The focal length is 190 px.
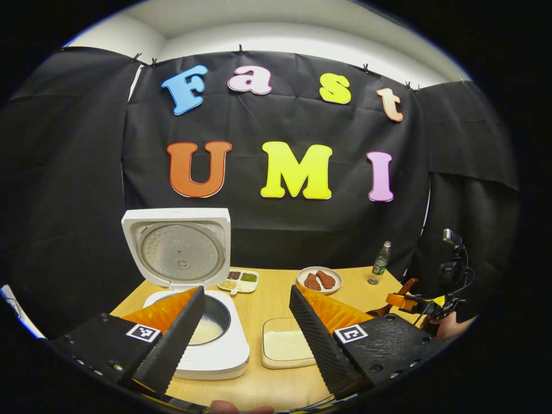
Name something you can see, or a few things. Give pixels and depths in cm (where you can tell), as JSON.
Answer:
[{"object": "pot", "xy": [210, 329], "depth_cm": 32.8}, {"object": "rice tray", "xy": [284, 347], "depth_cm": 32.8}, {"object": "white rice cooker", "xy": [210, 359]}, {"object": "spoon", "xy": [405, 288]}]

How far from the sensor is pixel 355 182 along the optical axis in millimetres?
795

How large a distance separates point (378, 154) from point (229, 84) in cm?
80.8

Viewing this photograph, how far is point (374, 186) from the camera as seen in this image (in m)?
0.79

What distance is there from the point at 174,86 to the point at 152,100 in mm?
141

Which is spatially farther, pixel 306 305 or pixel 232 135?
pixel 232 135

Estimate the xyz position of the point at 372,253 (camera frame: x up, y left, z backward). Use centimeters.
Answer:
(-27.9, -52.7, -86.6)

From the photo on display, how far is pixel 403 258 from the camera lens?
2.895 feet

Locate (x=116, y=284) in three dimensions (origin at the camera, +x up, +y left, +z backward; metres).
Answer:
(-0.427, 0.757, -0.554)

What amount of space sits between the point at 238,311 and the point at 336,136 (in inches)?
34.73

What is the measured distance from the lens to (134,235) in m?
0.27

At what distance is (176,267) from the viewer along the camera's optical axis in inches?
13.33

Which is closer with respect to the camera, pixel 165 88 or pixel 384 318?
pixel 384 318

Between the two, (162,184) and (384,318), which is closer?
(384,318)

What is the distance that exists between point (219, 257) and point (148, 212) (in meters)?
0.18

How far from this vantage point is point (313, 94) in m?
0.72

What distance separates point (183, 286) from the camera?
0.36 meters

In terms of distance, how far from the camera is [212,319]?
0.36 m
